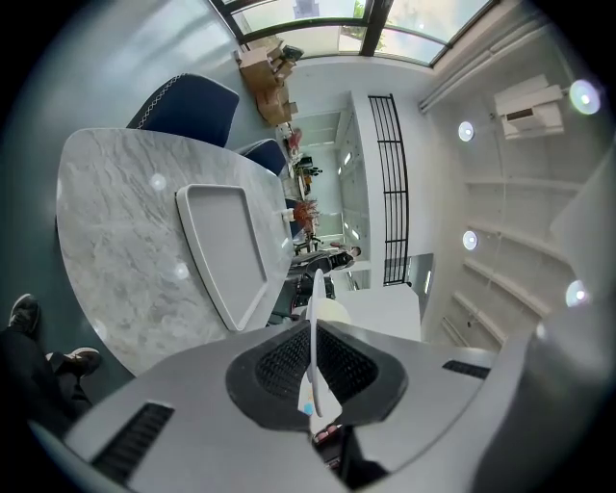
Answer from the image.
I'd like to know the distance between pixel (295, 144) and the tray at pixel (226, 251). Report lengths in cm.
618

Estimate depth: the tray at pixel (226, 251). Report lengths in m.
0.37

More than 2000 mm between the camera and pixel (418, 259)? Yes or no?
Yes.

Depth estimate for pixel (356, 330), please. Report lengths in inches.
3

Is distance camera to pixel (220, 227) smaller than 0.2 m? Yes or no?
No.

